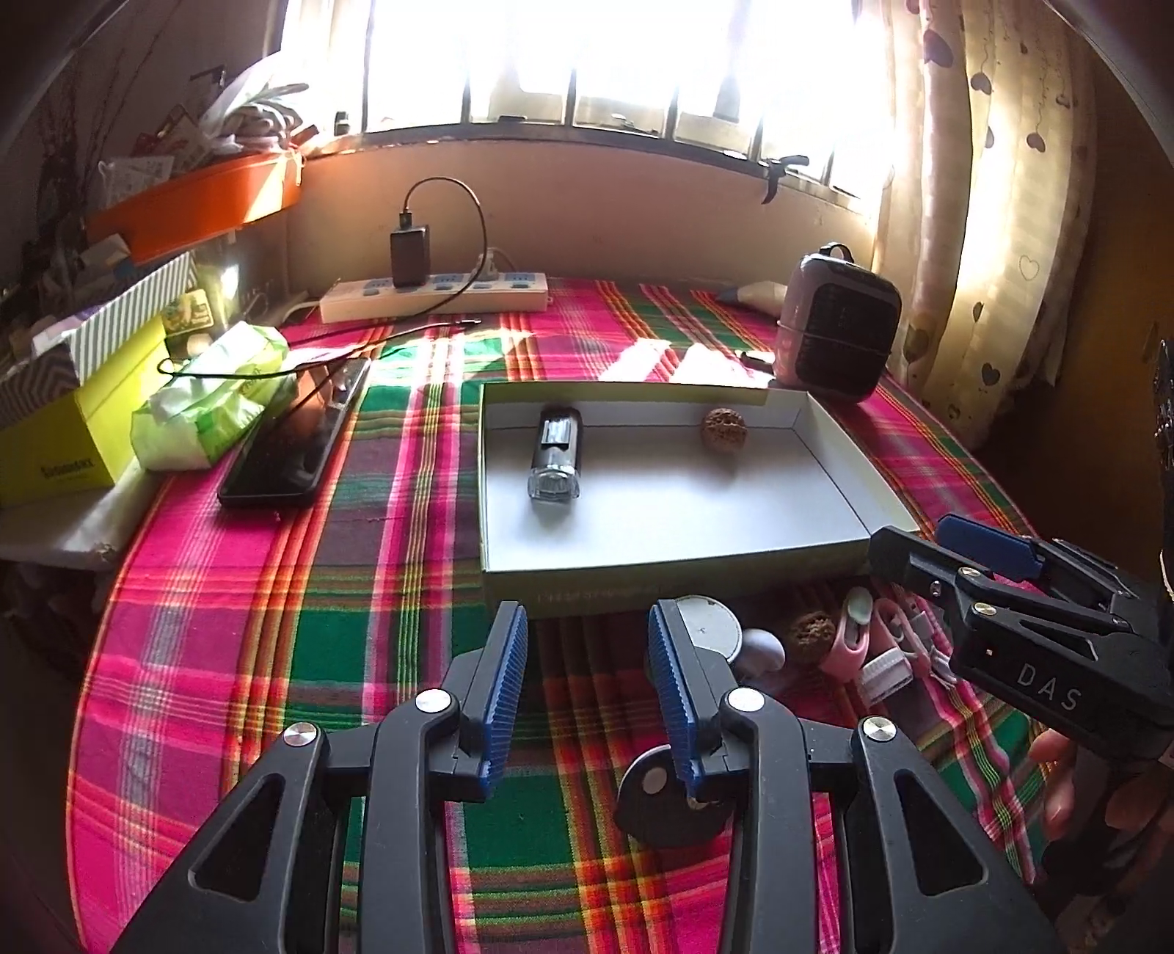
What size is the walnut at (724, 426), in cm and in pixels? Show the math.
Physical span ≈ 3.0 cm
Endpoints: (724, 408), (724, 453)
Span in the image = 453 - 408 = 45 px
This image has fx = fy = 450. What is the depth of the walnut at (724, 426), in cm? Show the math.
Distance from the camera = focal length · physical span / span in the image = 450 · 3.0 / 45 = 30.0 cm
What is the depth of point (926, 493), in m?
0.30
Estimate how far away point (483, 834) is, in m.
0.12
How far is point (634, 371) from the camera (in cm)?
37.2
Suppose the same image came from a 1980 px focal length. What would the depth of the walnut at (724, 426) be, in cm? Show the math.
Distance from the camera = focal length · physical span / span in the image = 1980 · 3.0 / 45 = 132.0 cm
